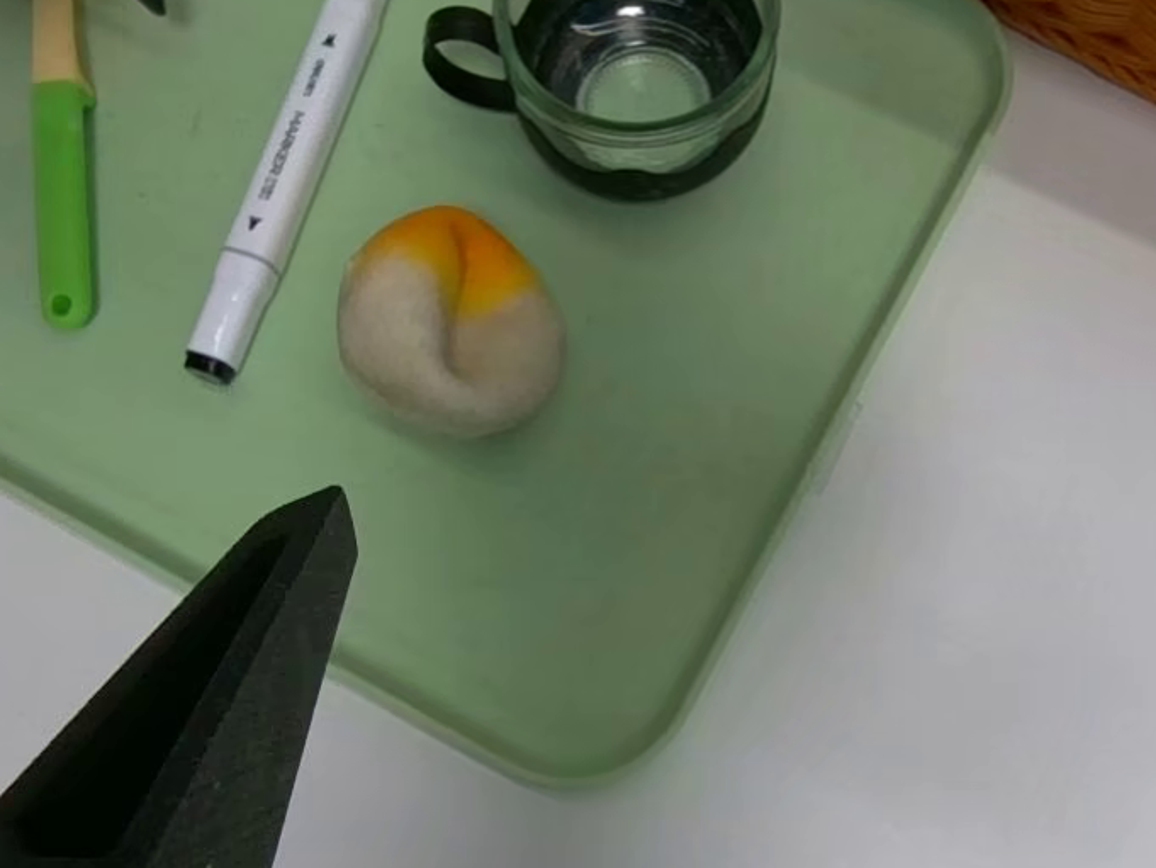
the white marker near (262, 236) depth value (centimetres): 32
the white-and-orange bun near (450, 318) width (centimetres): 6
